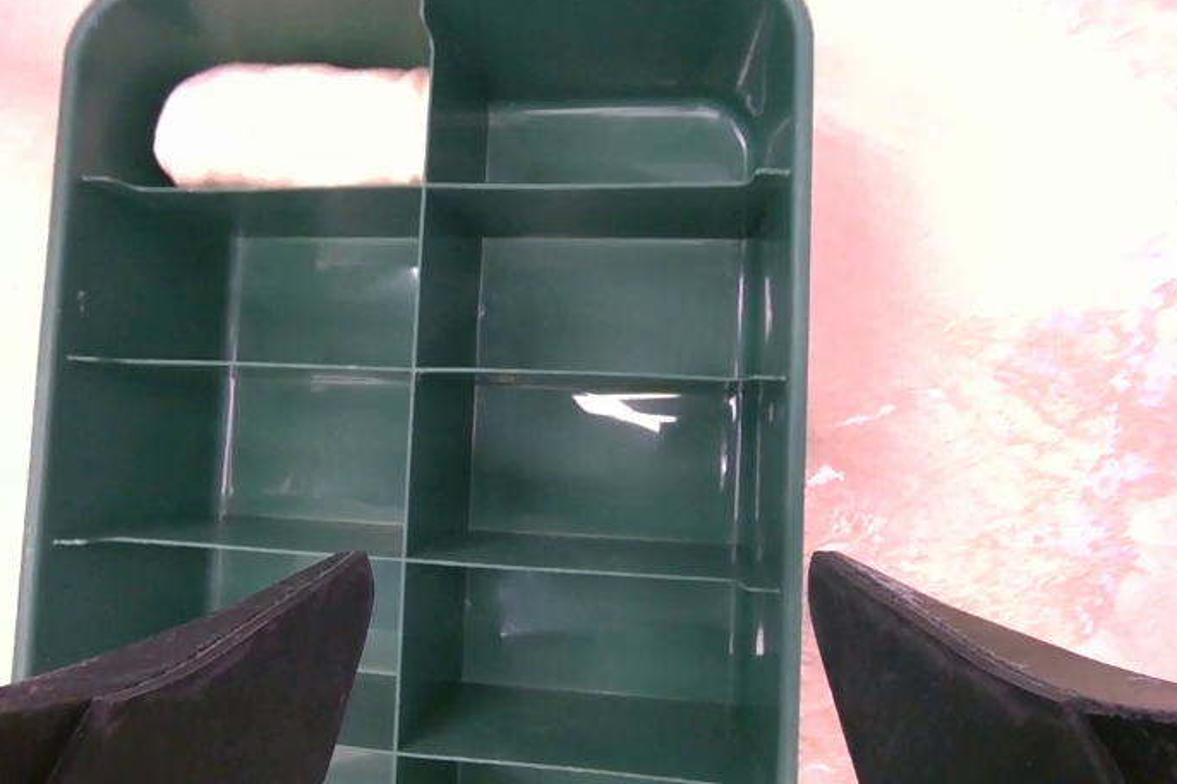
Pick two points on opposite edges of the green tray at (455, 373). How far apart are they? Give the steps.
Physical span ≈ 23.4 cm
Edges: (41, 363), (805, 376)
Span in the image = √((805 - 41)² + (376 - 363)²) = 764 px
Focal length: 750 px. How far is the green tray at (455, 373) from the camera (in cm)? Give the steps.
Depth = focal length · physical span / span in the image = 750 · 23.4 / 764 = 23.0 cm
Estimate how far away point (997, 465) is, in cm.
27.5
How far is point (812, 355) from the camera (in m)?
0.286
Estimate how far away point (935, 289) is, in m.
0.282
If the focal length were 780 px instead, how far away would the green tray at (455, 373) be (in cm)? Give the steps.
Depth = focal length · physical span / span in the image = 780 · 23.4 / 764 = 23.9 cm
